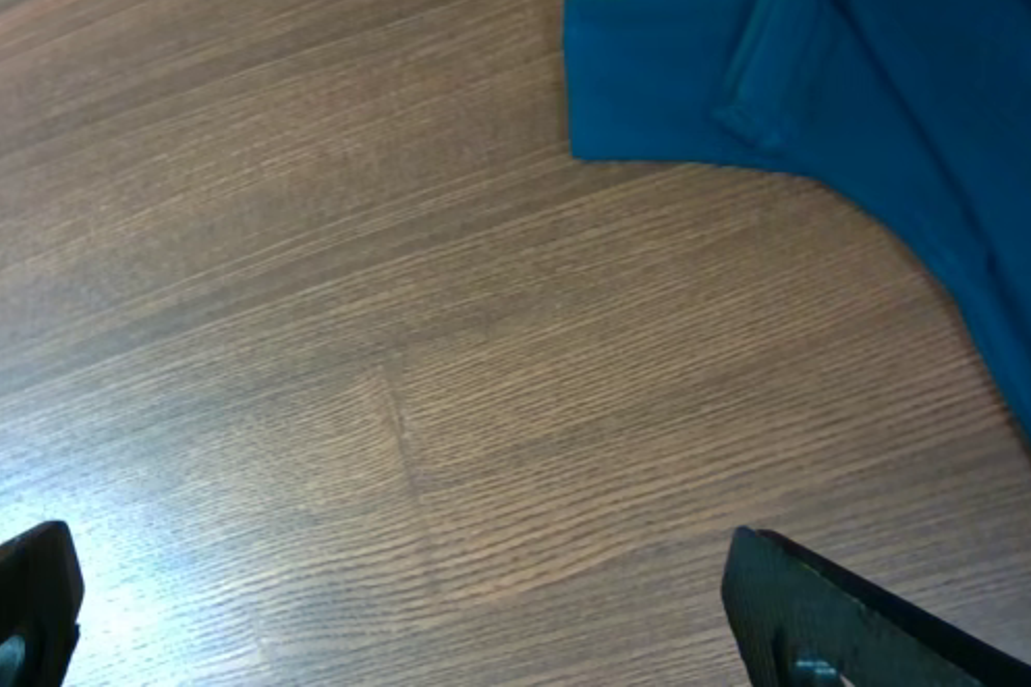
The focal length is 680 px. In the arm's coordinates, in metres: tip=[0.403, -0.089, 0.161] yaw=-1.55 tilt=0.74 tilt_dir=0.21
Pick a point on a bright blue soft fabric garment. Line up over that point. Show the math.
Bright blue soft fabric garment: at (864, 65)
Spot straight below the gripper: (493, 535)
Offset right in the picture ≈ 0.156 m
Offset up in the picture ≈ 0.182 m
Picture right, in the arm's axes = (cos(yaw), sin(yaw)) = (cos(-1.55), sin(-1.55)) = (0.021, -1.000)
Picture up, in the arm's axes = (-sin(yaw), cos(yaw)) = (1.000, 0.021)
Move = offset right · picture right + offset up · picture up = 0.156 · (0.021, -1.000) + 0.182 · (1.000, 0.021) = (0.185, -0.152) m
Goal = tip + move = (0.403, -0.089) + (0.185, -0.152) = (0.588, -0.241) m
Distance to move = √(0.185² + (-0.152)²) = 0.239 m
Lined up already (within 0.02 m)? 0.239 ≥ 0.02, so no
